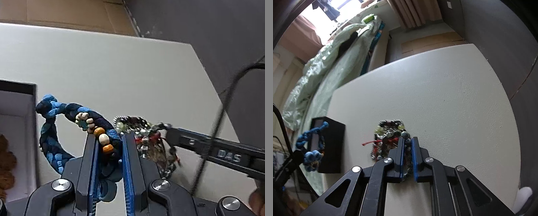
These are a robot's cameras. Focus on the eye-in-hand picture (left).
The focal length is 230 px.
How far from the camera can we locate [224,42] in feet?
2.392

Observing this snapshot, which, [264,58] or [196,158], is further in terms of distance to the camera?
[264,58]

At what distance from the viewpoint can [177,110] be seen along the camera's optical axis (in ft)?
1.060

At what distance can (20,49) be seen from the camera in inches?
9.64

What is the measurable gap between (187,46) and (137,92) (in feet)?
0.600

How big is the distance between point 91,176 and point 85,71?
209 mm

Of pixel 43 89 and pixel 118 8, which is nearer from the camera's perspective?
pixel 43 89

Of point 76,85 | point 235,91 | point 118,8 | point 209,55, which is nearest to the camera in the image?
point 76,85

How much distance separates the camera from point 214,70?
2.550 feet

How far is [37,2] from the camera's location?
0.916m

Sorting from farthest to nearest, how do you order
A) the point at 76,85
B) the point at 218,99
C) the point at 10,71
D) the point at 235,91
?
the point at 235,91
the point at 218,99
the point at 76,85
the point at 10,71

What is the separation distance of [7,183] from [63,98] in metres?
0.116

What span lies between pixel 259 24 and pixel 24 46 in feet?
2.180

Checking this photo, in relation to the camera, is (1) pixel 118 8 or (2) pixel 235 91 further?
(1) pixel 118 8

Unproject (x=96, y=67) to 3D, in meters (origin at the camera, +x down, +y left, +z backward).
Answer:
(-0.051, 0.046, -0.291)

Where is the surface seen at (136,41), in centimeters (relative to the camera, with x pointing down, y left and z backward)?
(-10.5, -0.6, -35.6)

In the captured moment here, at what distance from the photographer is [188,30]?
0.858m

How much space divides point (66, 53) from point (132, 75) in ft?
0.310

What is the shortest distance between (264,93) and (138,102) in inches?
20.26

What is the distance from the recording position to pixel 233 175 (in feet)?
1.021

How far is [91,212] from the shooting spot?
0.245 feet

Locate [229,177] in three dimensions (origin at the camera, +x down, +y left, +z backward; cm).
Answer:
(10.3, -14.2, -30.6)

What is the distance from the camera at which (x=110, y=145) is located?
4.44 inches
